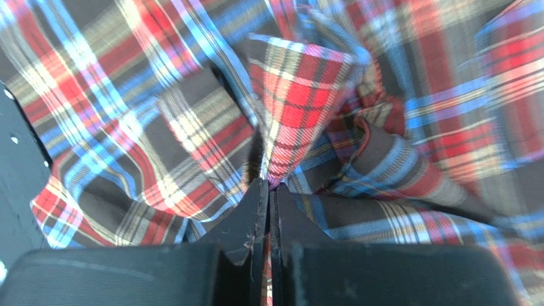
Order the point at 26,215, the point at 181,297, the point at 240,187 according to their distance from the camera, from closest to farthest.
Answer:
1. the point at 181,297
2. the point at 240,187
3. the point at 26,215

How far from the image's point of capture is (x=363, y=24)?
24.6cm

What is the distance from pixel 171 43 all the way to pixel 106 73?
7.1 centimetres

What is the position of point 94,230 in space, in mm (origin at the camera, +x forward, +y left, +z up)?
(334, 174, -76)

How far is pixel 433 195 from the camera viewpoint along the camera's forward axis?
9.84 inches

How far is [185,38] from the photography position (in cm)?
27.0

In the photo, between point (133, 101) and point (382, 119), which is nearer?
point (382, 119)

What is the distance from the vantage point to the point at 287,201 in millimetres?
117

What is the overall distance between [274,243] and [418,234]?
19.4 centimetres

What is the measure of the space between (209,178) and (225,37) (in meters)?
0.113

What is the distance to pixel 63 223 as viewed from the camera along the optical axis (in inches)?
13.07

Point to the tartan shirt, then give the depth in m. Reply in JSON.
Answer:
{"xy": [295, 112], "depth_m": 0.126}

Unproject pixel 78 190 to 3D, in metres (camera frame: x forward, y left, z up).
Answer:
(0.298, 0.169, -0.033)

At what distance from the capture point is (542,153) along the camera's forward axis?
24.4 cm

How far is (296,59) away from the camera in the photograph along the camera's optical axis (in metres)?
0.119

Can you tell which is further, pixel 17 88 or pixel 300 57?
pixel 17 88

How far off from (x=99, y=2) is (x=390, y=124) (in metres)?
0.252

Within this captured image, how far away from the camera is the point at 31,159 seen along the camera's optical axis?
0.333 metres
